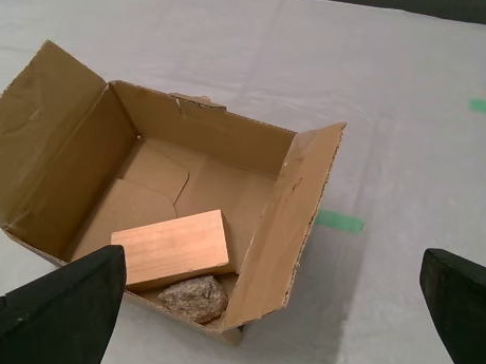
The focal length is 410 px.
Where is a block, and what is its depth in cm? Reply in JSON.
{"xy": [171, 251], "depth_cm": 42.1}
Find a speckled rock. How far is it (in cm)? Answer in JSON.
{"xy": [197, 299], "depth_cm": 40.8}
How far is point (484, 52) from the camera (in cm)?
56.0
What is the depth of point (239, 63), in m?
0.60
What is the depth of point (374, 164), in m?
0.50
